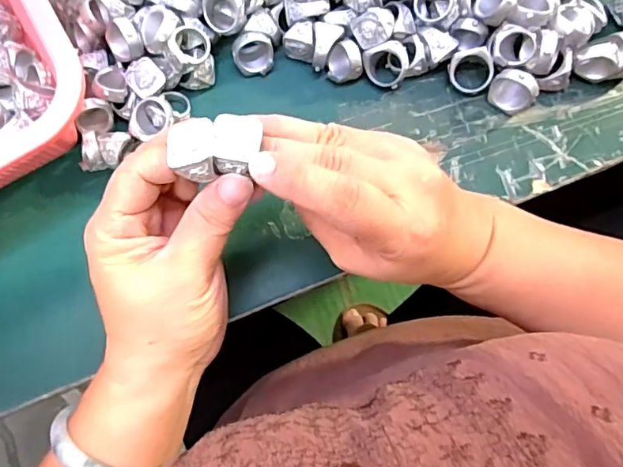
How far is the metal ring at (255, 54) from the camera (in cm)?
34.1
